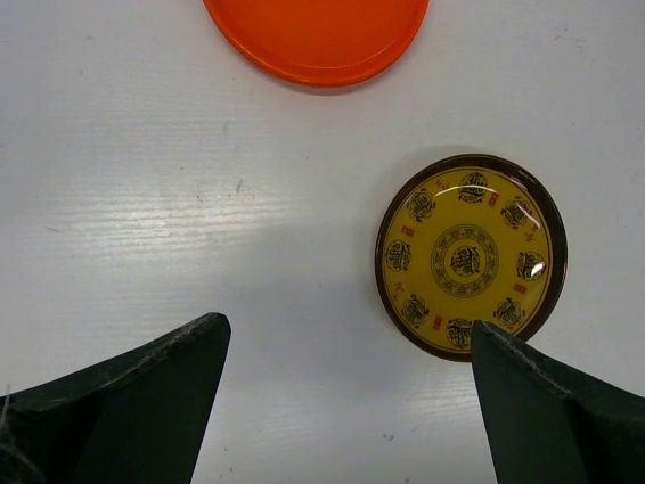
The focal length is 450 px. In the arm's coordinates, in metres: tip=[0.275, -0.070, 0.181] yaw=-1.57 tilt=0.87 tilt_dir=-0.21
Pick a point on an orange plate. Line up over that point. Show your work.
Orange plate: pixel (312, 42)
Where the gripper would land: (299, 291)
Gap right in the image ≈ 0.007 m
Gap up in the image ≈ 0.166 m
Image right, in the arm's axes = (cos(yaw), sin(yaw)) = (cos(-1.57), sin(-1.57)) = (0.001, -1.000)
Image up, in the arm's axes = (-sin(yaw), cos(yaw)) = (1.000, 0.001)
Move = gap right × image right + gap up × image up = 0.007 × (0.001, -1.000) + 0.166 × (1.000, 0.001) = (0.166, -0.007) m
Goal = tip + move = (0.275, -0.070) + (0.166, -0.007) = (0.441, -0.077) m
Distance to move = √(0.166² + (-0.007)²) = 0.166 m
Already lined up (within 0.02 m)? 0.166 ≥ 0.02, so no
